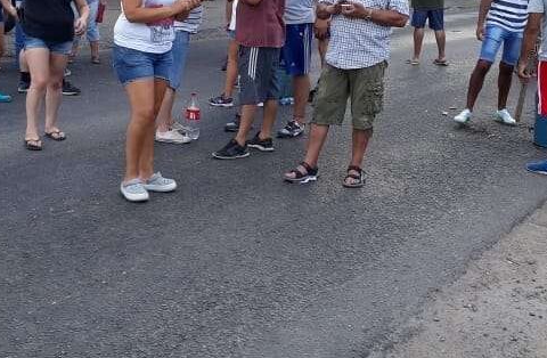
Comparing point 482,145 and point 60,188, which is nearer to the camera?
point 60,188

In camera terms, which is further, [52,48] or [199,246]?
[52,48]

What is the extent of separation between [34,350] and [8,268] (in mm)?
888

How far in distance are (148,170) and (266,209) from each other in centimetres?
84

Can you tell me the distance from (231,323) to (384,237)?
1511 mm

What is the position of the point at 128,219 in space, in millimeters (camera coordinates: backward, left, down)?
(-5068, 874, 241)

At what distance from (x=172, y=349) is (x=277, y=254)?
1225mm

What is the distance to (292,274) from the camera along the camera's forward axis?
174 inches

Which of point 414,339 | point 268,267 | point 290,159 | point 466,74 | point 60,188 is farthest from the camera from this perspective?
point 466,74

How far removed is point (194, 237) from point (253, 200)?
831 millimetres

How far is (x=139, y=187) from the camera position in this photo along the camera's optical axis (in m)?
5.38

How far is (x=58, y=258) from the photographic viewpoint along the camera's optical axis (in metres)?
4.41

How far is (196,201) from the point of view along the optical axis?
18.0ft

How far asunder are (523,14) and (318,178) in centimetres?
303

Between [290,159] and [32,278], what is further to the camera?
[290,159]

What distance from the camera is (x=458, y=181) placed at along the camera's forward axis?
20.8 feet

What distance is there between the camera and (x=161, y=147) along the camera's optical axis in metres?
6.77

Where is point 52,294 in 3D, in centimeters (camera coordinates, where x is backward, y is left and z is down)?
(-398, 104, 54)

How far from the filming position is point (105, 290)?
4.07m

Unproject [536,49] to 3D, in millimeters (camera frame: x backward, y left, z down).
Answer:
(-7315, -2257, -1118)

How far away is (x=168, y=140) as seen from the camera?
6.94 meters

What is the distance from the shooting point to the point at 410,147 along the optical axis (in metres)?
7.25

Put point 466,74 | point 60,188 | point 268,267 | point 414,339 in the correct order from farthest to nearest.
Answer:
point 466,74, point 60,188, point 268,267, point 414,339
